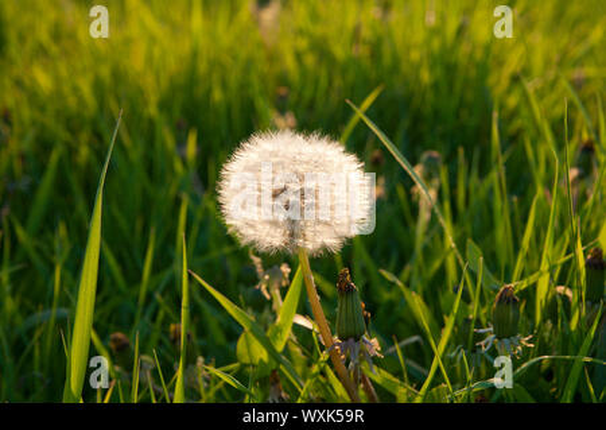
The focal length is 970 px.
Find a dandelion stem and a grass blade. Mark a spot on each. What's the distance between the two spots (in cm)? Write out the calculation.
Dandelion stem: pixel (325, 326), depth ≈ 28.6 cm
Grass blade: pixel (88, 294), depth ≈ 27.3 cm
Offset in the image plane ≈ 6.8 cm
Depth offset = 28.6 - 27.3 = 1.3 cm
Distance = √(offset in the image plane² + depth offset²) = √(6.8² + 1.3²) = 6.9 cm
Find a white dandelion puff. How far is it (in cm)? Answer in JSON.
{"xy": [295, 193], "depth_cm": 28.0}
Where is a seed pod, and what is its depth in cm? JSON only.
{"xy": [349, 309], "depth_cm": 27.7}
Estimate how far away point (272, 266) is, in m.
0.329
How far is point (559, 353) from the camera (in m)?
0.321
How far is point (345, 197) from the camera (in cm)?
28.6
